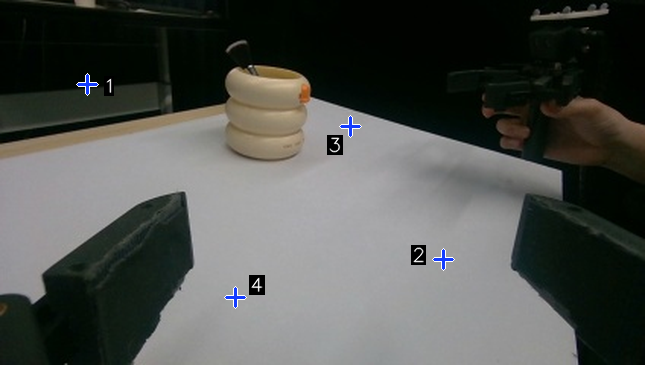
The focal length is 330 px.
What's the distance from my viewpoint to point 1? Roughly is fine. 155 centimetres
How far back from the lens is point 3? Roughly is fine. 58 centimetres
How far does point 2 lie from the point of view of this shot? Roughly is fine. 29 centimetres
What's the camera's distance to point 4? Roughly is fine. 22 centimetres
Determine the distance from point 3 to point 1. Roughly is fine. 156 centimetres
